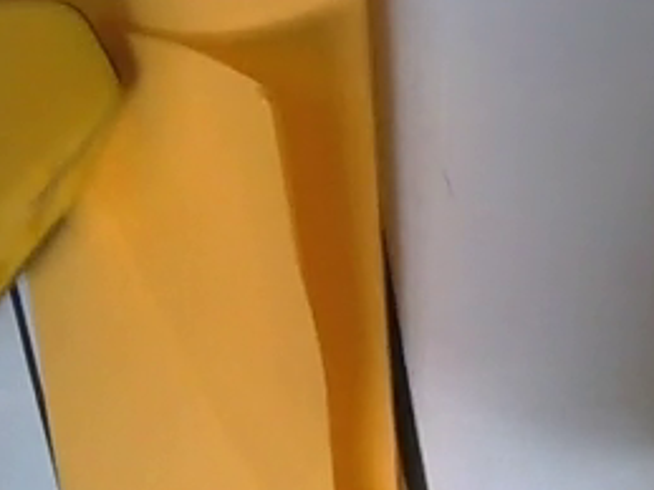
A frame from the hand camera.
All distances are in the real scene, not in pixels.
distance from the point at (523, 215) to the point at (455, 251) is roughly 1.1 centimetres
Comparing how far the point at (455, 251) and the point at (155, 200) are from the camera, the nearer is the point at (455, 251).
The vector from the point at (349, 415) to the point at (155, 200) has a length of 4.7 centimetres.
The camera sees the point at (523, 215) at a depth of 10.7 centimetres.
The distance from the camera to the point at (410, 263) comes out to 12.1 centimetres.
